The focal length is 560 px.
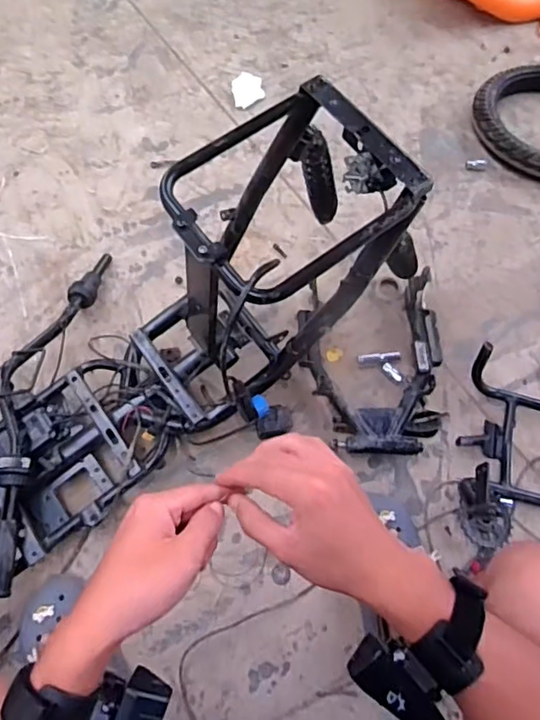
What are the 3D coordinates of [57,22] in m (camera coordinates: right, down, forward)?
(-0.590, -0.938, 1.430)

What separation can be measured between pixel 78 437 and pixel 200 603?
0.312 meters

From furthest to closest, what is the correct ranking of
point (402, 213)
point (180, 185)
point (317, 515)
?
point (180, 185), point (402, 213), point (317, 515)

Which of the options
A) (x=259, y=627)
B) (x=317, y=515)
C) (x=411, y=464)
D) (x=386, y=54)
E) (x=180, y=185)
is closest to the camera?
(x=317, y=515)

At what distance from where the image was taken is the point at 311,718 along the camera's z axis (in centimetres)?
80.9

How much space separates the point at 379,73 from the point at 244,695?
1.345 m

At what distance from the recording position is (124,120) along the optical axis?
50.49 inches

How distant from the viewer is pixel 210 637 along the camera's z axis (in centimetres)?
83.7

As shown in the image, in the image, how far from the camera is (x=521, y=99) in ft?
4.427

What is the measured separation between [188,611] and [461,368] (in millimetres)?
613

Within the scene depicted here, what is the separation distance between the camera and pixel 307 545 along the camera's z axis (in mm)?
402

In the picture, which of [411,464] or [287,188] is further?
[287,188]

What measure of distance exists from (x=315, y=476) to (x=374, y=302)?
733mm

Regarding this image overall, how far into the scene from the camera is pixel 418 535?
3.002 ft

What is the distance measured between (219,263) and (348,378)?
48.5cm

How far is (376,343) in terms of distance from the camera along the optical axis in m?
1.055

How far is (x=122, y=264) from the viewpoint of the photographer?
110.9 centimetres

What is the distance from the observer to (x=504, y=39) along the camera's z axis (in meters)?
1.477

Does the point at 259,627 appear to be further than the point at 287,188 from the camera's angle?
No

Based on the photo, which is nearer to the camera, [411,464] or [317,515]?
[317,515]

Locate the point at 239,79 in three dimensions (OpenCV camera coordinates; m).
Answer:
(-0.080, -0.714, 1.342)

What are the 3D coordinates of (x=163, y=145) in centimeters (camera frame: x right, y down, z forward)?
(-25.2, -50.9, 125.6)

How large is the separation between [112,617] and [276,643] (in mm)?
538
